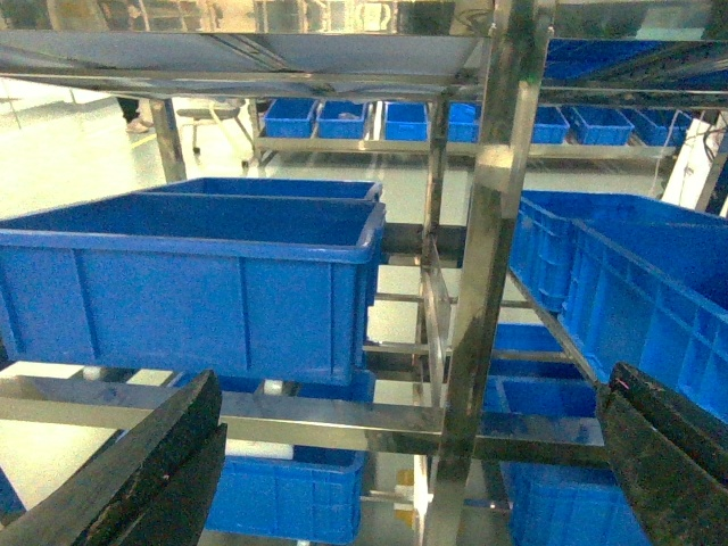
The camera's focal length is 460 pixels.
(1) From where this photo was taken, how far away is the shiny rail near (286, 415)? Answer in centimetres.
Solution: roughly 50.6 centimetres
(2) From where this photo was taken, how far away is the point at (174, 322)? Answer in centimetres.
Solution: roughly 52.9 centimetres
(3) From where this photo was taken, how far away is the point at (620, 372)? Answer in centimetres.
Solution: roughly 9.3 centimetres
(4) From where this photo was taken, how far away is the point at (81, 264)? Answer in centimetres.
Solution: roughly 51.2 centimetres
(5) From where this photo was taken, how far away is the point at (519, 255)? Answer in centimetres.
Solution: roughly 98.3 centimetres
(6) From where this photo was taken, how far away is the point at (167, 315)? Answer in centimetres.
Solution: roughly 52.6 centimetres
